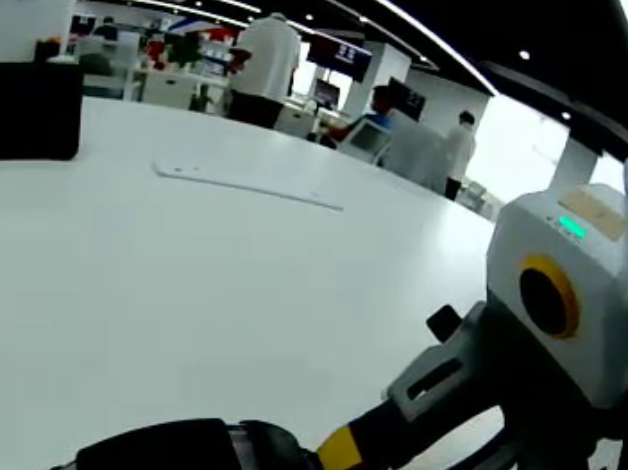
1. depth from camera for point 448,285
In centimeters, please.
Approx. 51.7 cm.
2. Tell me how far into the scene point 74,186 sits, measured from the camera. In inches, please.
Approx. 12.5 in.
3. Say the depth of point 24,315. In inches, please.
Approx. 6.4 in.
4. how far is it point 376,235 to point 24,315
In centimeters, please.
Approx. 47.2 cm.
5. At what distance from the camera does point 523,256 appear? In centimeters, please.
Approx. 12.9 cm.
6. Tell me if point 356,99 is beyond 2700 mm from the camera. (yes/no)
Yes.
